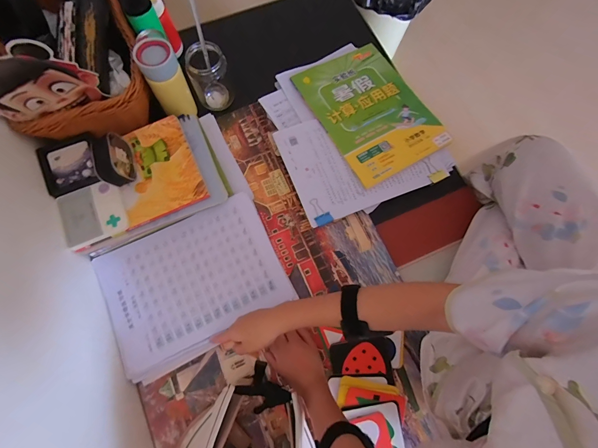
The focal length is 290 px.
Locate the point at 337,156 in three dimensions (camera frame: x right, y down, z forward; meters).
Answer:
(0.075, -0.130, 0.576)

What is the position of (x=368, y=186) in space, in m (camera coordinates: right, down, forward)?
(0.130, -0.070, 0.558)

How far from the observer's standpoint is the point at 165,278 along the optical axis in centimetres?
51.5

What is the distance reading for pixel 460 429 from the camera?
353mm

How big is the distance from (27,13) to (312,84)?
473 mm

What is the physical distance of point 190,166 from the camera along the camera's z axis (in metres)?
0.52

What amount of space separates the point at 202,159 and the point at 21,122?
0.27 metres

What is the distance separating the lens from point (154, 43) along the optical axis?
18.42 inches

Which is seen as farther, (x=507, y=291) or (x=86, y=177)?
(x=86, y=177)

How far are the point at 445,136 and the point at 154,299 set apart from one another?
61.6 cm

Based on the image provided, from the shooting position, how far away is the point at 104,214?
0.48 meters

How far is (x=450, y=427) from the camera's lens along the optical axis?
1.177ft

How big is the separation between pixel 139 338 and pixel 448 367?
1.578ft

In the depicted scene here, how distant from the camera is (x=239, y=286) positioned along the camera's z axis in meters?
0.52

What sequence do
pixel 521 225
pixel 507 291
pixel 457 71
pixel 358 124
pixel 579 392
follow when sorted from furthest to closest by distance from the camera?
pixel 457 71 → pixel 358 124 → pixel 521 225 → pixel 507 291 → pixel 579 392

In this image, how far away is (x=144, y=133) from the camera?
0.52m

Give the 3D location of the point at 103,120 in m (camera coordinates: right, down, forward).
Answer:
(-0.320, -0.169, 0.478)

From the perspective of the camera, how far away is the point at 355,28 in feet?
2.40

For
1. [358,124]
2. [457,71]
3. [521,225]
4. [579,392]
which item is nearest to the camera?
[579,392]

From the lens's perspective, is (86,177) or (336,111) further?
(336,111)

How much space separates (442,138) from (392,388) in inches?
18.24

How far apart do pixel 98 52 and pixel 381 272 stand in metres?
0.61
